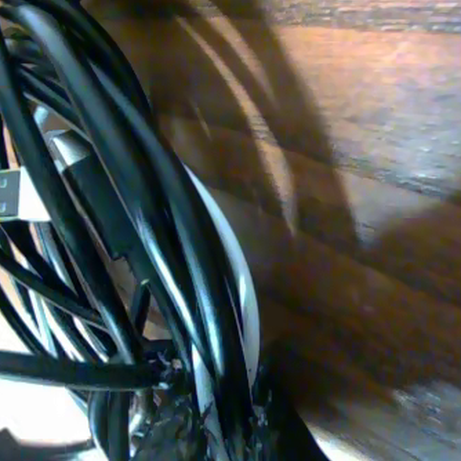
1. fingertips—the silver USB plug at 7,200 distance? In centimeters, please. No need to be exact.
7
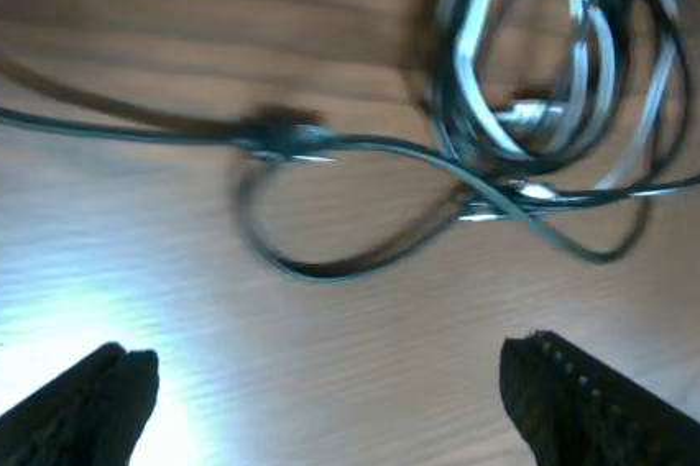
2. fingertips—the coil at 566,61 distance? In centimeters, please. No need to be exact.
22
